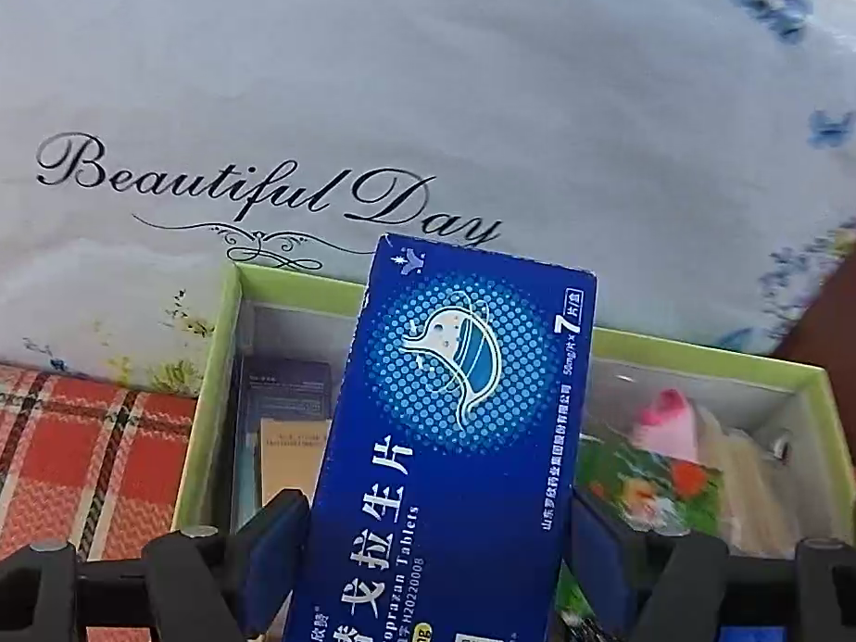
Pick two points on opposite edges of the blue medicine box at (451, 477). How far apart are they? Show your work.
Actual span ≈ 5.2 cm
Edge pixels: (325, 455), (568, 498)
Apparent span = √((568 − 325)² + (498 − 455)²) = 247 px
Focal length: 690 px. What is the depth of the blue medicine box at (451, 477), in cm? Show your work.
Distance from the camera = focal length × actual span ÷ apparent span = 690 × 5.2 ÷ 247 = 14.5 cm
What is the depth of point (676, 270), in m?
0.27
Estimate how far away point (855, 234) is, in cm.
25.0
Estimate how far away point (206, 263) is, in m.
0.26
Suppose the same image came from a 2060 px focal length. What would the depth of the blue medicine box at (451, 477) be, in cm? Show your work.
Distance from the camera = focal length × actual span ÷ apparent span = 2060 × 5.2 ÷ 247 = 43.4 cm
